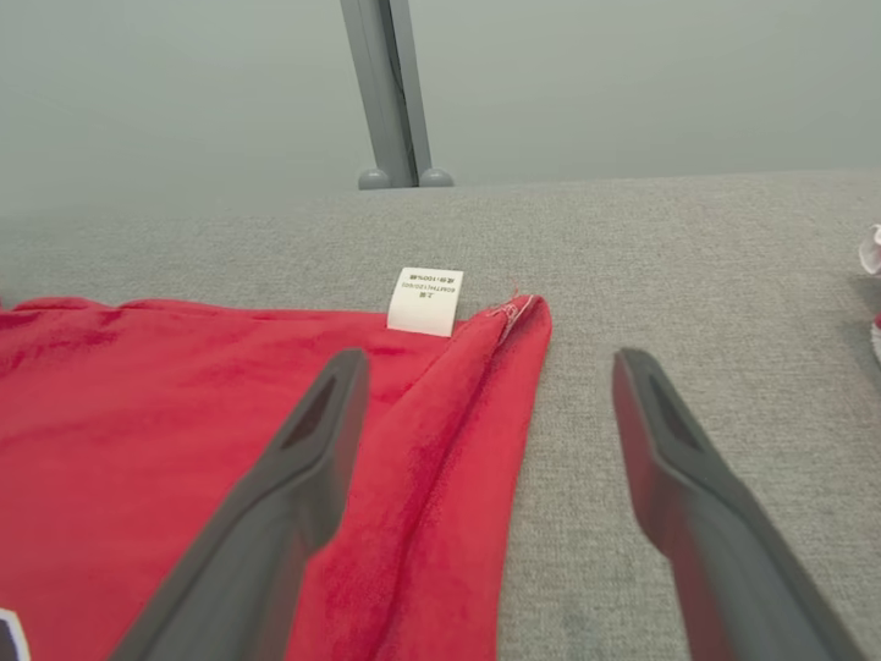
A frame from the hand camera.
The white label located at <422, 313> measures 2.5 centimeters across.
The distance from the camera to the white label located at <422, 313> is 23.2 centimeters.
